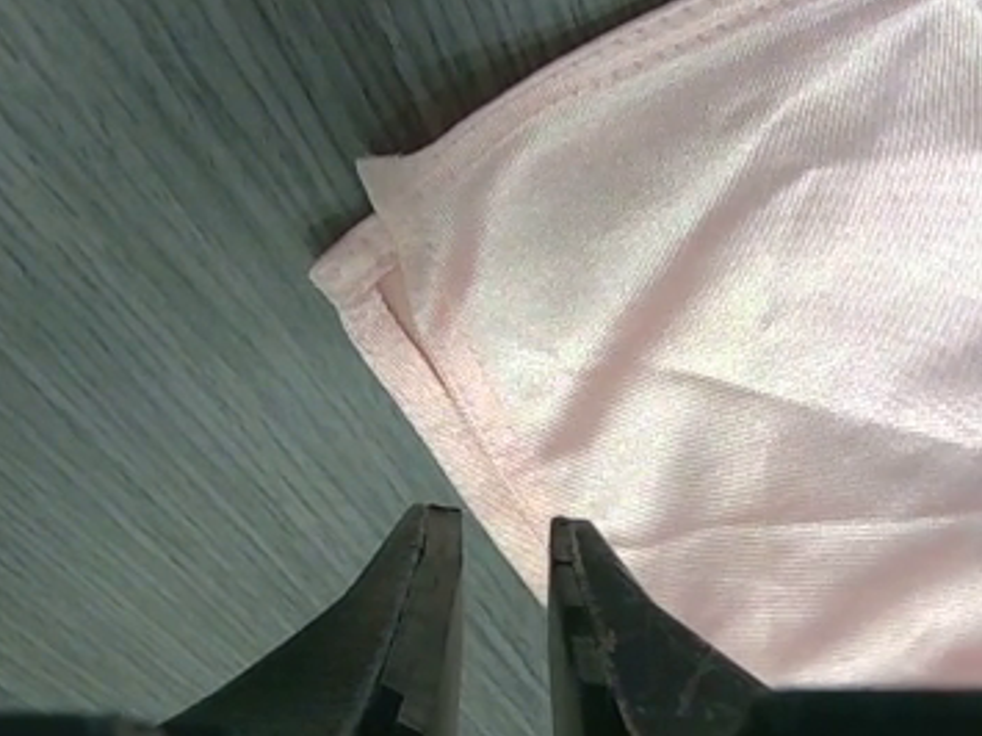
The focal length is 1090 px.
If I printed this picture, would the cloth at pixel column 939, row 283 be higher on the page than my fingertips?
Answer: Yes
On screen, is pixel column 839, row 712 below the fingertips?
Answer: Yes
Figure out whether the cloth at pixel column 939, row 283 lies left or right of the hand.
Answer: Right
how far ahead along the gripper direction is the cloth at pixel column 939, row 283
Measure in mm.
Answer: ~57 millimetres
